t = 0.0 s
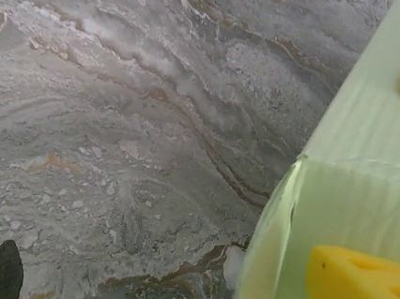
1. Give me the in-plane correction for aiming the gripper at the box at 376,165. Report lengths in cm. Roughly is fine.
right: 5cm, then up: 3cm
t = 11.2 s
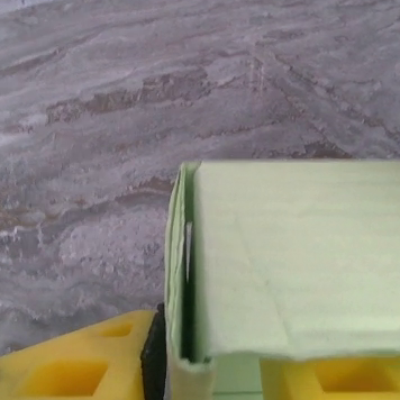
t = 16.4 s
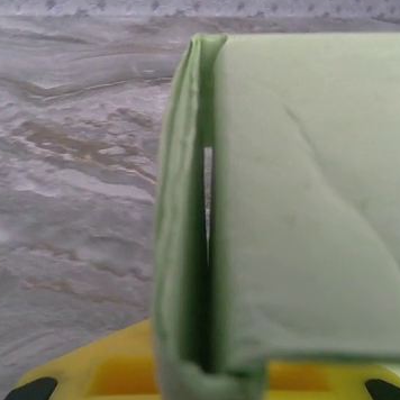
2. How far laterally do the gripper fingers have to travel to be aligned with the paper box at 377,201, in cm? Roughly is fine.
right: 2cm
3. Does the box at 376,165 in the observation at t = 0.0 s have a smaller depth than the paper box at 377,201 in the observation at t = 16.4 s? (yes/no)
no
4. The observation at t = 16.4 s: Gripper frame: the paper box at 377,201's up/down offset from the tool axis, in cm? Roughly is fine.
up: 4cm
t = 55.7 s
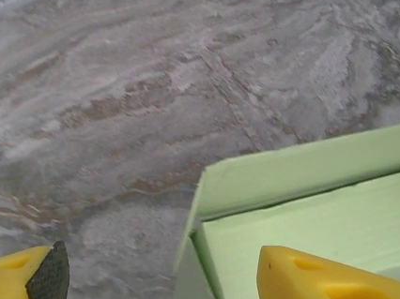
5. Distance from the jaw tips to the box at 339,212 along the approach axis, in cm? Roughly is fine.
7cm
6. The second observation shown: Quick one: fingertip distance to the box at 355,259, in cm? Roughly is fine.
4cm
